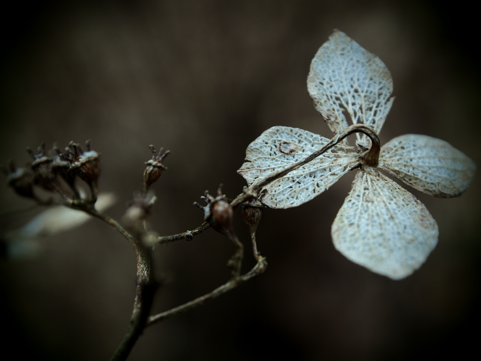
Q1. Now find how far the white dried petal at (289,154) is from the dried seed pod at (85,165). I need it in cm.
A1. My estimate is 2.7 centimetres.

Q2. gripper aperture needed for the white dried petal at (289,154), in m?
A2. About 0.011 metres.

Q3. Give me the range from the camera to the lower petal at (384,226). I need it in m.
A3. 0.044 metres or so.

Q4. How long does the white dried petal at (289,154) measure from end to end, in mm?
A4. Probably 16 millimetres.

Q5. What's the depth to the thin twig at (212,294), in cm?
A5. Around 4.0 centimetres.

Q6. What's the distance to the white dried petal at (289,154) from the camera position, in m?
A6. Around 0.050 metres.

